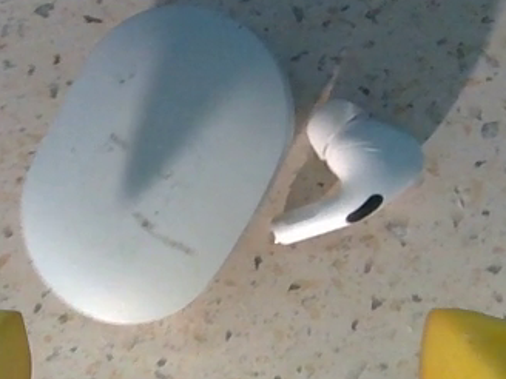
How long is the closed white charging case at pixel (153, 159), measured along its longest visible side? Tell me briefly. I'd say 60 millimetres.
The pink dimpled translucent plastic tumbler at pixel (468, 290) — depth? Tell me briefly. This photo doesn't show any pink dimpled translucent plastic tumbler.
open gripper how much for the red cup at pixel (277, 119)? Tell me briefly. There isn't a red cup in this view.
